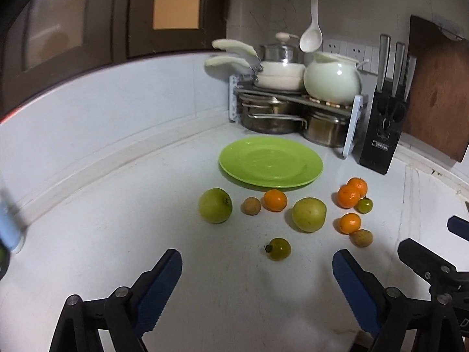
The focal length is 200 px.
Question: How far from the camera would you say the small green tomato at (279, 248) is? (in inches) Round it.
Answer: About 9 inches.

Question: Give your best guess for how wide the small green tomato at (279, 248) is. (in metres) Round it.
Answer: About 0.03 metres.

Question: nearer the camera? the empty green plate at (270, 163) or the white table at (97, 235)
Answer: The white table.

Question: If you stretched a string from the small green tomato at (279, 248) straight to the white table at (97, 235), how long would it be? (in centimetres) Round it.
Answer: About 29 centimetres.

